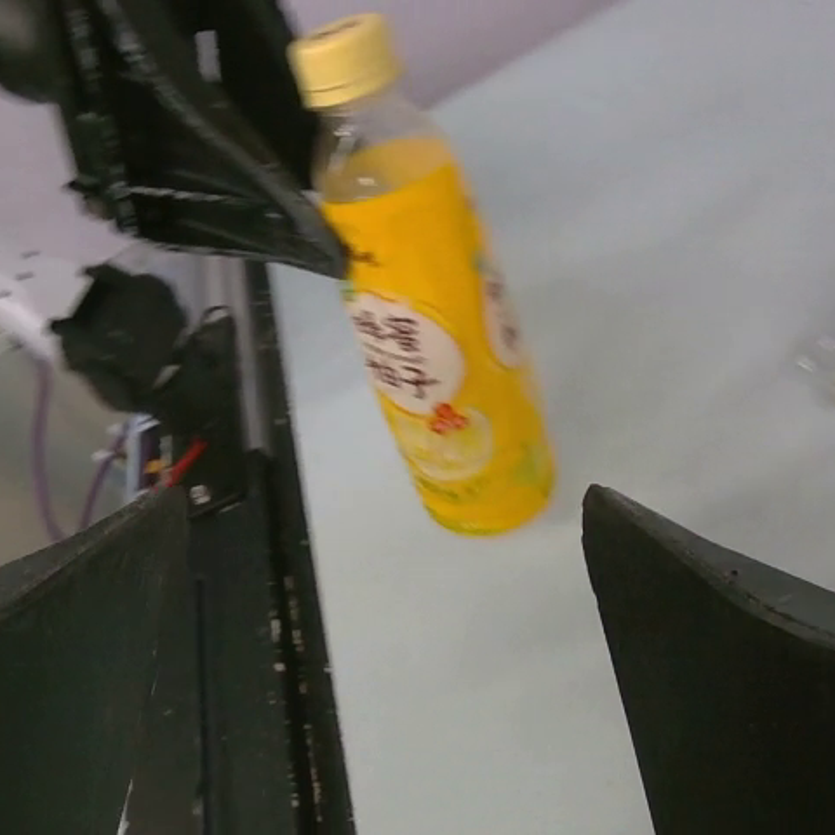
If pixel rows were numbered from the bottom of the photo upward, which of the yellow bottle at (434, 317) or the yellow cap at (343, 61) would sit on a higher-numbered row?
The yellow cap
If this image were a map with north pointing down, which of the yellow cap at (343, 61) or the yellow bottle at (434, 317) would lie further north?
The yellow bottle
